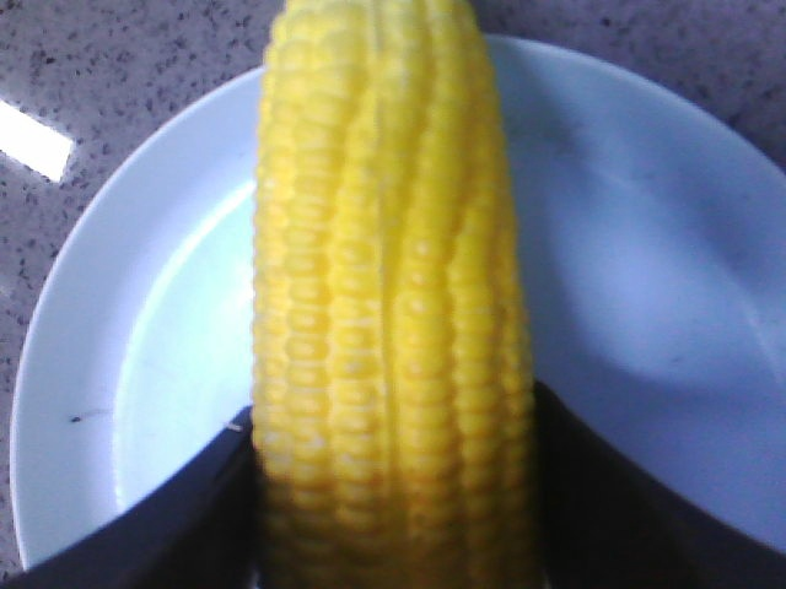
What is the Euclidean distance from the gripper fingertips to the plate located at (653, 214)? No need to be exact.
About 7 cm from the plate located at (653, 214).

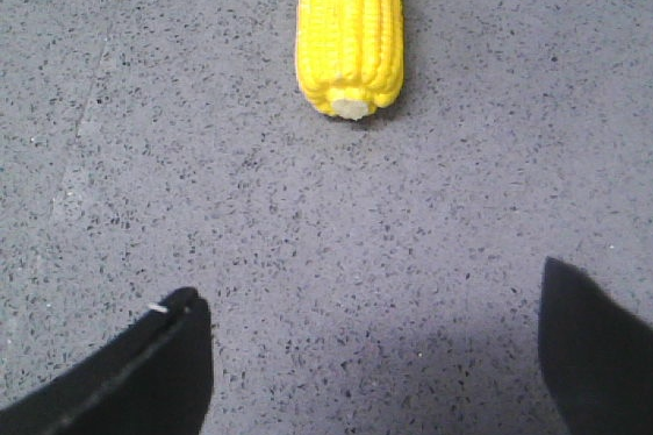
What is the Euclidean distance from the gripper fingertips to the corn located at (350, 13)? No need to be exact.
About 18 cm from the corn located at (350, 13).

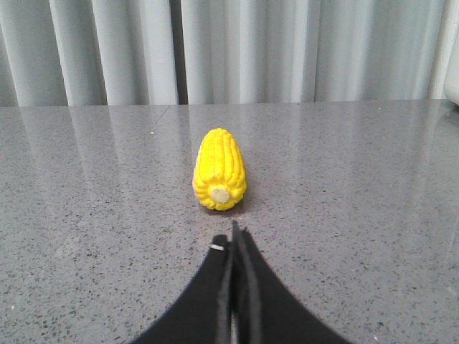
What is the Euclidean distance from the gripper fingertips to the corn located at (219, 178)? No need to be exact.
About 20 cm from the corn located at (219, 178).

